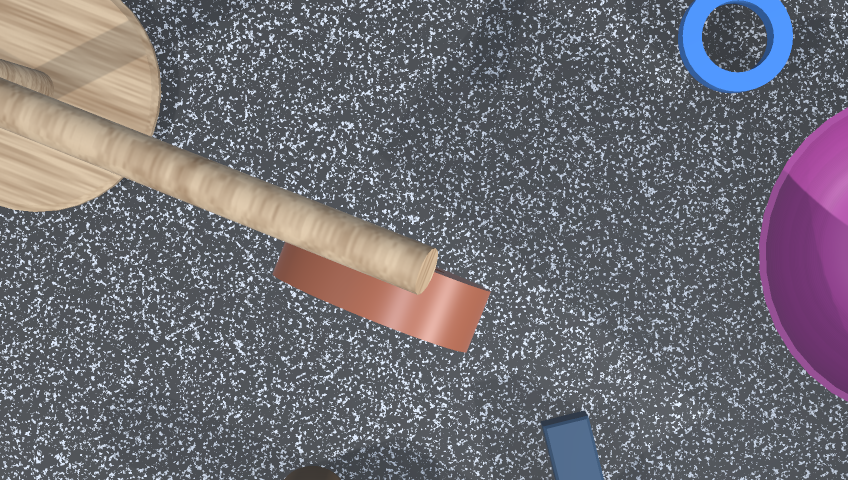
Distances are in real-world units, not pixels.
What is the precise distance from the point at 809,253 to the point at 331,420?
0.229 m

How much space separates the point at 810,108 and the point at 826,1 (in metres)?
0.049

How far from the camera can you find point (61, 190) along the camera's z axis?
99.3 cm

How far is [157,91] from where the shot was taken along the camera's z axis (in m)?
0.995

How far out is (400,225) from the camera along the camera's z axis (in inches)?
39.67

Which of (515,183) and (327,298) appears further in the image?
(515,183)

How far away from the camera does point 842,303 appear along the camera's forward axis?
1004 mm

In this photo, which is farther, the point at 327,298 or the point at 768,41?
the point at 768,41

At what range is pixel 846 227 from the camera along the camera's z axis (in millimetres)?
1004

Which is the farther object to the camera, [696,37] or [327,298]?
[696,37]

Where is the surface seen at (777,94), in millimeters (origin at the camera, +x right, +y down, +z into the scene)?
(160, -66, 1006)

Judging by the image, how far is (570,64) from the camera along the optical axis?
1.006m

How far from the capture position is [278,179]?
3.304 ft

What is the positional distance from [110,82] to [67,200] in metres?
0.056

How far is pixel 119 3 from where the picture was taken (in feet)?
3.259

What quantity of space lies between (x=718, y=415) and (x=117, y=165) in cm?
45.6

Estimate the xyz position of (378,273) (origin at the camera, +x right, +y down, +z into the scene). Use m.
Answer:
(-0.012, 0.009, 0.599)

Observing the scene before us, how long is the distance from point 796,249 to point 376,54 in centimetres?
20.8

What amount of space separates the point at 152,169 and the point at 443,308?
9.0 cm

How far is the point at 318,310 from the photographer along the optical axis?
39.71 inches

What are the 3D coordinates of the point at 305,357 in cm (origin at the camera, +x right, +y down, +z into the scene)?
(-5.4, 5.3, 100.9)
